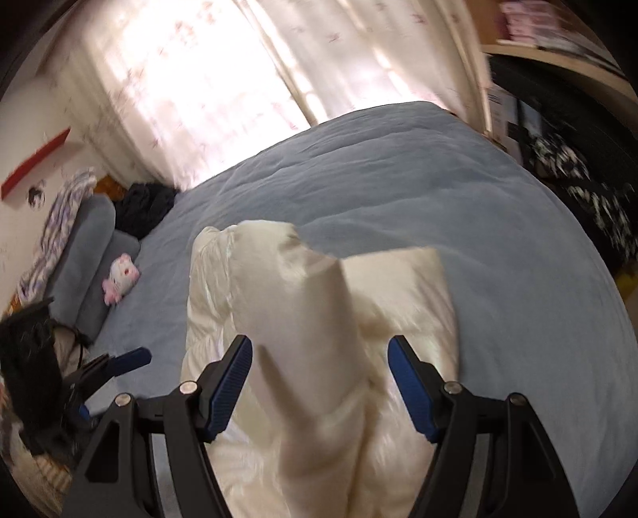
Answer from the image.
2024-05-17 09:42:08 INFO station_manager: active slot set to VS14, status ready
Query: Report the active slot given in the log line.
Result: The active slot is VS14.
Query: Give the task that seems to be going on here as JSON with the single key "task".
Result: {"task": "handling or folding a cream-coloured piece of fabric on a bed"}
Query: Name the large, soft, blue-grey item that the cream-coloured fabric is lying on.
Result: It is a bed with a blue-grey cover.
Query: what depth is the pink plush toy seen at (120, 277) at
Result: 74.4 centimetres
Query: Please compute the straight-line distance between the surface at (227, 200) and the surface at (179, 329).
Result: 51.2 centimetres
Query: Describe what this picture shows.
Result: A two-jawed gripper with dark blue pads is positioned at a shiny cream-coloured cloth on a blue-grey bed, with bright curtains behind and a small pink plush toy near some cushions.
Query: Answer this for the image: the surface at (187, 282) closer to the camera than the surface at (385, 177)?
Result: no
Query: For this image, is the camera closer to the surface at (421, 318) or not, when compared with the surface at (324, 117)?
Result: yes
